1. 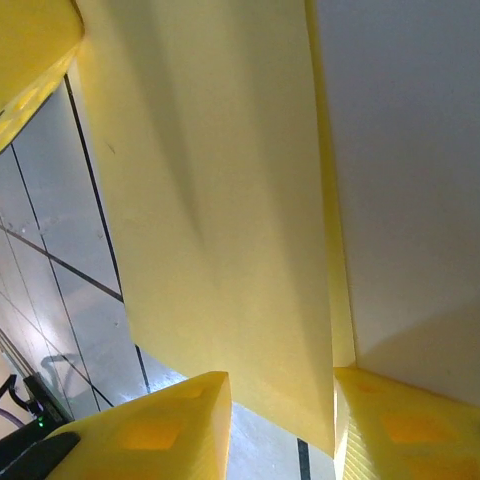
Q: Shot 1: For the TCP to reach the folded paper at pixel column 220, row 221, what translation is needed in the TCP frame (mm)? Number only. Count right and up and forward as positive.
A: [-15, 31, 28]
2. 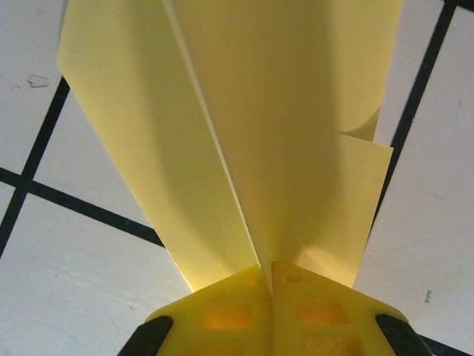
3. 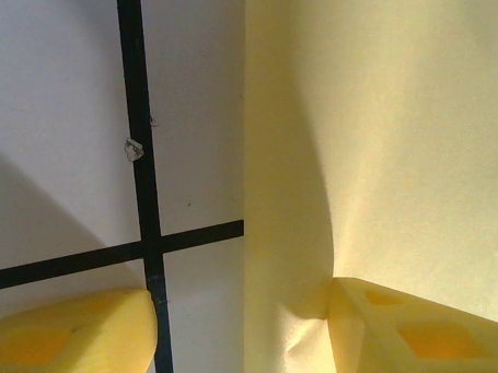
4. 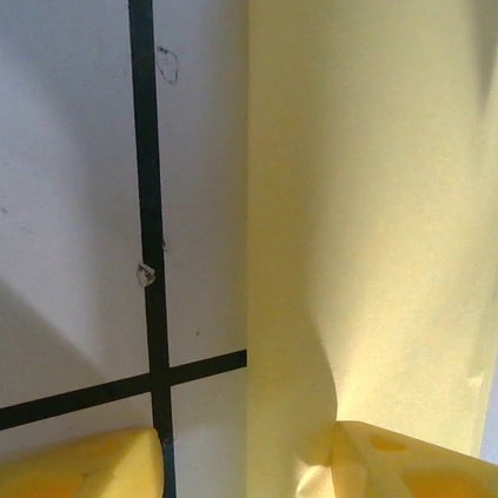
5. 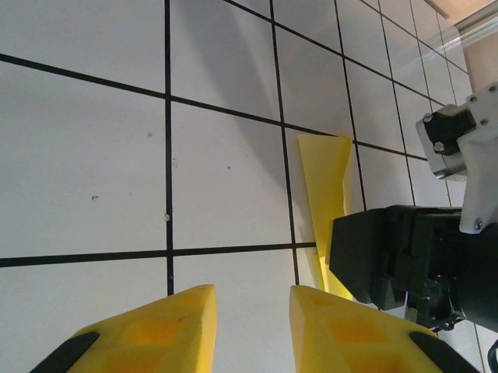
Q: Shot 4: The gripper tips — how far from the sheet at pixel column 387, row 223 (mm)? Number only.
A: 56
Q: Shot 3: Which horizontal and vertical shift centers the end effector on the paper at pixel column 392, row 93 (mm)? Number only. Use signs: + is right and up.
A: [35, 39]
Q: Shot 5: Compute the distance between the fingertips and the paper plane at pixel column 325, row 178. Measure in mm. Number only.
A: 199
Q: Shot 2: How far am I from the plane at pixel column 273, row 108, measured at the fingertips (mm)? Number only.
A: 49
